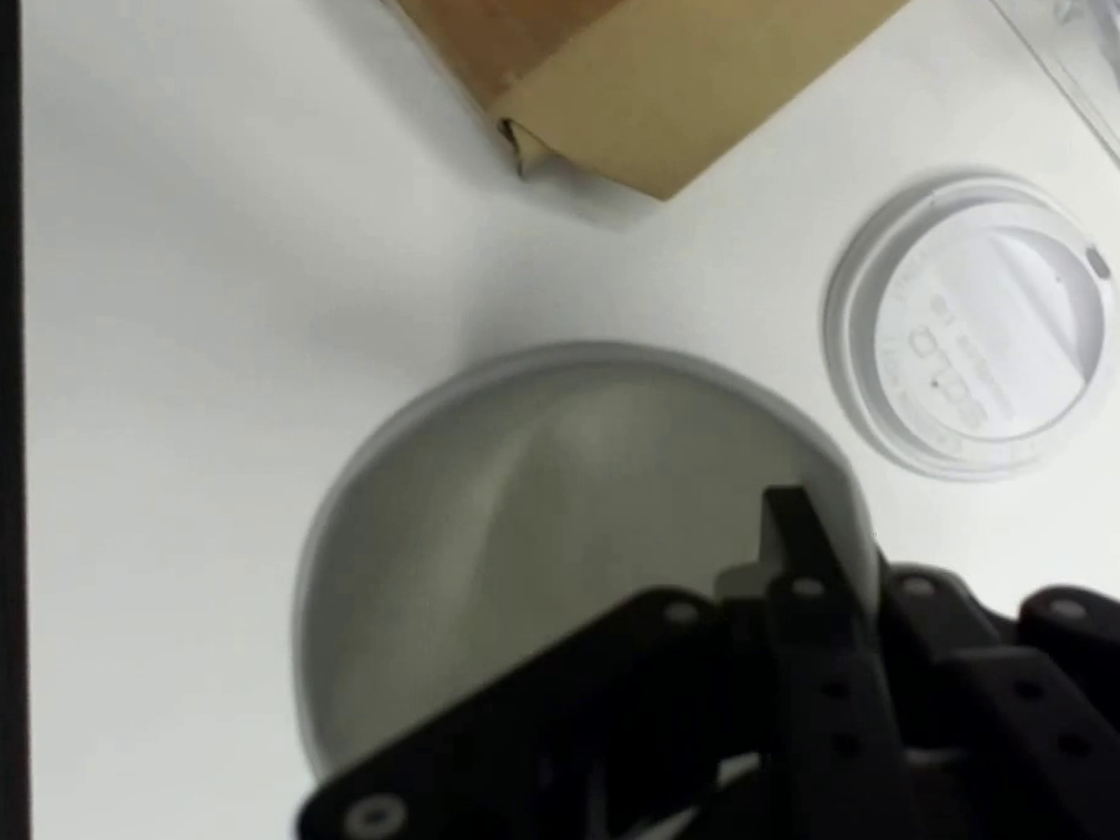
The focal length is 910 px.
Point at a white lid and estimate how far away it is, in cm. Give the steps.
Location: (980, 326)
Endpoints: (873, 447), (1057, 208)
Size in pixels = sqrt((1057 - 873)^2 + (447 - 208)^2) = 302 px
True size ≈ 8.6 cm
Distance = focal length * true size / size in pixels = 910 * 8.6 / 302 = 25.9 cm
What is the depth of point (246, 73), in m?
0.245
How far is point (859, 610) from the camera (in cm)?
12.1
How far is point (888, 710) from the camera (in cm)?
9.4
